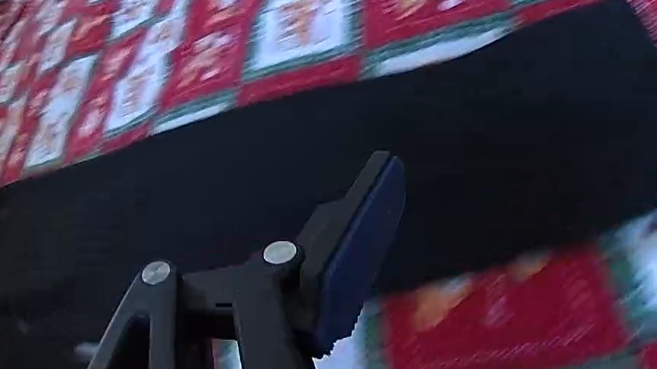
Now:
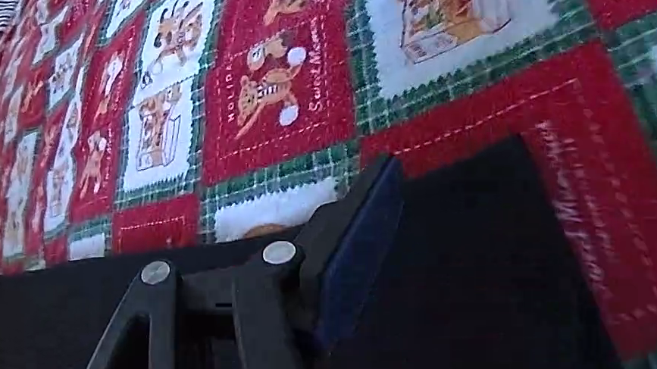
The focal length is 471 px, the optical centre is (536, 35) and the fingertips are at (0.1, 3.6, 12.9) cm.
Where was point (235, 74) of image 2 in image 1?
out of view
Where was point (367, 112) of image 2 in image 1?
out of view
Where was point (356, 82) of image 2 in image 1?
out of view
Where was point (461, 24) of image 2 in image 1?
out of view
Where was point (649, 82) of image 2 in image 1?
out of view
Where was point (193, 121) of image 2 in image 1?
[350, 13]
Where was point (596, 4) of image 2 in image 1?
out of view
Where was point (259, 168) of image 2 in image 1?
[429, 31]
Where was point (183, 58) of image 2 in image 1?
out of view
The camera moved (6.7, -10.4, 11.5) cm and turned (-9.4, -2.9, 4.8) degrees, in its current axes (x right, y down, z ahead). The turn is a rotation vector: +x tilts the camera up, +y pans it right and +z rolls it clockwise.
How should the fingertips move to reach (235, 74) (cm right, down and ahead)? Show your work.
In image 1: out of view, so can't triangulate
Depth by eye ≈ 20.9 cm
Right of the camera ≈ -15.8 cm
Down from the camera ≈ 2.0 cm
Offset = (right, down, depth) - fingertips = (-15.8, 2.0, 20.9) - (0.1, 3.6, 12.9) = (-15.9, -1.6, 8.0) cm
Between the fingers? no
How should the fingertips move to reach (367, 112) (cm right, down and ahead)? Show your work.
In image 1: out of view, so can't triangulate
Depth by eye ≈ 17.6 cm
Right of the camera ≈ -6.7 cm
Down from the camera ≈ 3.0 cm
Offset = (right, down, depth) - fingertips = (-6.7, 3.0, 17.6) - (0.1, 3.6, 12.9) = (-6.8, -0.6, 4.7) cm
Between the fingers? no
